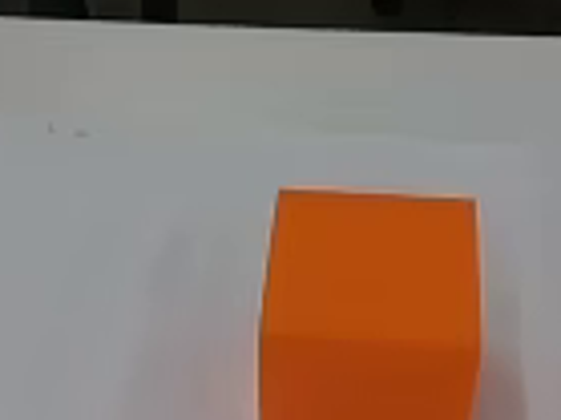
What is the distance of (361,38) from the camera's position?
744mm

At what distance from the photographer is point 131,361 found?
0.34 metres

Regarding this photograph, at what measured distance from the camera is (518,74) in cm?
71.7

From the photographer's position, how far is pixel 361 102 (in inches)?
27.47

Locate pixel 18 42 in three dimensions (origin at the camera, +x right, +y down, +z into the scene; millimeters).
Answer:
(-160, -103, 744)

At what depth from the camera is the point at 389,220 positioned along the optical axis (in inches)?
11.92

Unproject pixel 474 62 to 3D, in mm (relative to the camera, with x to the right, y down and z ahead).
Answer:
(113, -86, 727)

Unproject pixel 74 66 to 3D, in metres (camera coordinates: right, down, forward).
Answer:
(-0.122, -0.085, 0.725)

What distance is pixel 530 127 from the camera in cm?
68.3

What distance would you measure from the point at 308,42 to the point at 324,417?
47.4 cm

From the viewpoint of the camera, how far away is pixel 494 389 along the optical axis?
0.33 meters

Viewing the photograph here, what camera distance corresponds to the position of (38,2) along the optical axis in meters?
1.37

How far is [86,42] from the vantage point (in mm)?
745
